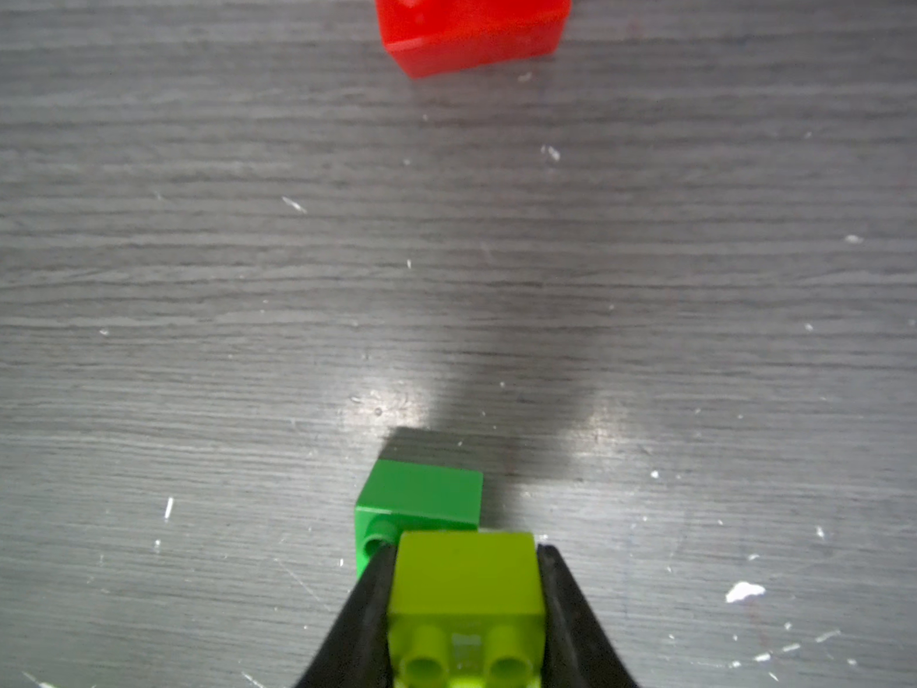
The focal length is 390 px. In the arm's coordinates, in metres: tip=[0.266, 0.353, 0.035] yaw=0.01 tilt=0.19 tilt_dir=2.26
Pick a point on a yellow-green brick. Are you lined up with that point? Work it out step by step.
Yellow-green brick: at (465, 579)
Going straight down, the gripper lands at: (480, 565)
Error right in the image: about -0.002 m
Error up in the image: about 0.010 m, after correcting for the viewing angle (in raw pixels, the point is below the landing spot)
Image right, in the arm's axes = (cos(yaw), sin(yaw)) = (cos(0.01), sin(0.01)) = (1.000, 0.010)
Image up, in the arm's axes = (-sin(yaw), cos(yaw)) = (-0.010, 1.000)
Move = error right * image right + error up * image up = -0.002 * (1.000, 0.010) + 0.010 * (-0.010, 1.000) = (-0.002, 0.010) m
Target = tip + move = (0.266, 0.353) + (-0.002, 0.010) = (0.264, 0.363) m
Distance to move = sqrt((-0.002)^2 + 0.010^2) = 0.010 m
Lined up (within 0.02 m)? 0.010 < 0.02, so yes
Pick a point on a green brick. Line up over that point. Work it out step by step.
Green brick: at (421, 495)
Going straight down, the gripper lands at: (480, 565)
Error right in the image: about -0.017 m
Error up in the image: about 0.010 m
Image right, in the arm's axes = (cos(yaw), sin(yaw)) = (cos(0.01), sin(0.01)) = (1.000, 0.010)
Image up, in the arm's axes = (-sin(yaw), cos(yaw)) = (-0.010, 1.000)
Move = error right * image right + error up * image up = -0.017 * (1.000, 0.010) + 0.010 * (-0.010, 1.000) = (-0.017, 0.010) m
Target = tip + move = (0.266, 0.353) + (-0.017, 0.010) = (0.249, 0.363) m
Distance to move = sqrt((-0.017)^2 + 0.010^2) = 0.01972 m
Lined up before moving (within 0.02 m)? 0.01972 < 0.02, so yes
